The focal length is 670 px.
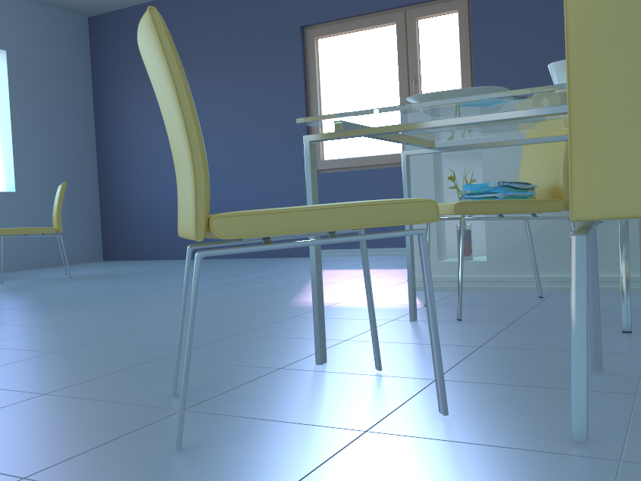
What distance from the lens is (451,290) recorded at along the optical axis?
9.56 feet

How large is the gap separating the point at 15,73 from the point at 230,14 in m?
2.03

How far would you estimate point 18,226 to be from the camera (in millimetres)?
6112

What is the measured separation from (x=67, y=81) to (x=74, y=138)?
556 millimetres

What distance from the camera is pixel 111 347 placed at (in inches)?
79.3

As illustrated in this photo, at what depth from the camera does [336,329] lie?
6.90ft

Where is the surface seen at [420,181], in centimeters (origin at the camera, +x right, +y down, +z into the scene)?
(44, -26, 297)

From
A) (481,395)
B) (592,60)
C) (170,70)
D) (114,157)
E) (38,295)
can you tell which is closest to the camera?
(592,60)

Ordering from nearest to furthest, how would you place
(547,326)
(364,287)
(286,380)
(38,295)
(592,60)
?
(592,60) → (286,380) → (547,326) → (364,287) → (38,295)

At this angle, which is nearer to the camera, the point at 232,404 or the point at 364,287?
the point at 232,404

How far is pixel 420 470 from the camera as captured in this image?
0.94 m

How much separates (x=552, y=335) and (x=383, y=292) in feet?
4.03

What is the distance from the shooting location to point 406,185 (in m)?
2.16

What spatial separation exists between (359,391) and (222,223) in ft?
1.65

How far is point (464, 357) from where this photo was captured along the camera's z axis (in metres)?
1.62

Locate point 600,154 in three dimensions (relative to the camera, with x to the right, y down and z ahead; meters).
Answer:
(0.42, -0.13, 1.00)

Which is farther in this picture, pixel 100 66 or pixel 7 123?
pixel 100 66

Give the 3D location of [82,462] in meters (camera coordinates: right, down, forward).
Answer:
(-0.37, 0.34, 1.04)

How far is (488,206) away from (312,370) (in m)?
0.89

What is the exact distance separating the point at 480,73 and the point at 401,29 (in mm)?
774

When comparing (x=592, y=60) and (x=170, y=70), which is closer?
(x=592, y=60)

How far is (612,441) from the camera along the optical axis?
1.00 m

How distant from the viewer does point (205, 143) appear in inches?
246
